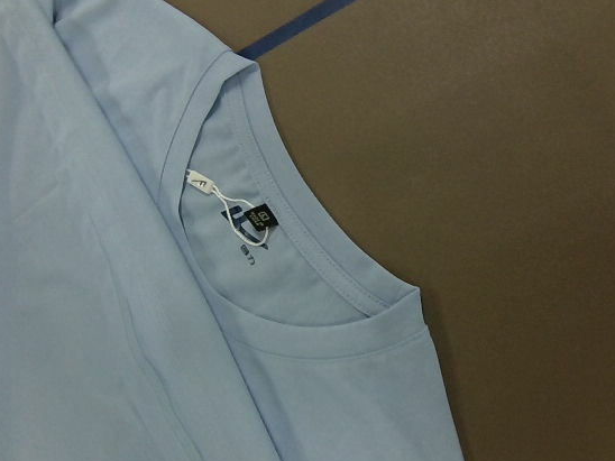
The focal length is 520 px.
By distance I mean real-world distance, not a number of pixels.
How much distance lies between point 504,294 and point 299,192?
118 mm

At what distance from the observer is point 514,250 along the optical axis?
0.245 metres

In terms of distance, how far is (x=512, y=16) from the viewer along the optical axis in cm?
25.7

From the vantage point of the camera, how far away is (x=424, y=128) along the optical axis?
26.6 cm

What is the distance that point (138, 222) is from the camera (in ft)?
1.047

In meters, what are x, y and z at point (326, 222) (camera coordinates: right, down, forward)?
(0.010, -0.004, 0.277)

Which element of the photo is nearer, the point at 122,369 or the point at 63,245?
the point at 122,369

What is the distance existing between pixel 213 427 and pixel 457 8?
0.259 m

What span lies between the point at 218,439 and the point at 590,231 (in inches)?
8.55

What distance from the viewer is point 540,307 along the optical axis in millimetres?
238

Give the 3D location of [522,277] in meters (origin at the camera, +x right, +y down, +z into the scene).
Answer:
(0.101, 0.022, 0.242)

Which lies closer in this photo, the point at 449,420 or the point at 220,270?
the point at 449,420

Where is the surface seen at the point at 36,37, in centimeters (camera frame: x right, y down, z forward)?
(-18.9, -13.5, 36.6)

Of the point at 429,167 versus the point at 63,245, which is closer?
the point at 429,167

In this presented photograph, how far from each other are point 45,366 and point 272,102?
0.218m

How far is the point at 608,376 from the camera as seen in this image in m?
0.226

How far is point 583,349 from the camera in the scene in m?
0.230

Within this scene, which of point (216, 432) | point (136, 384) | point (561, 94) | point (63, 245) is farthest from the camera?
point (63, 245)

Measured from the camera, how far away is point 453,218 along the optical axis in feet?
0.839

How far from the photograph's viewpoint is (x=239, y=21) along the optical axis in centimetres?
31.0

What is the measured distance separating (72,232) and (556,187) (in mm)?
285

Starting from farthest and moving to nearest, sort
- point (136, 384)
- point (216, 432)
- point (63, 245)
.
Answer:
point (63, 245), point (136, 384), point (216, 432)

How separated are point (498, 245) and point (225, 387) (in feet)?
0.536
